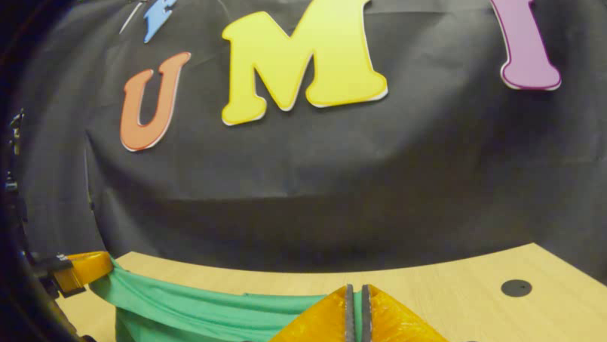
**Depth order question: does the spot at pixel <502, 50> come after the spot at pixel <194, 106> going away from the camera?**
No

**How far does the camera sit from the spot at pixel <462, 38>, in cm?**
~30.8 cm

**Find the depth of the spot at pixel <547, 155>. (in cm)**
~28.0 cm

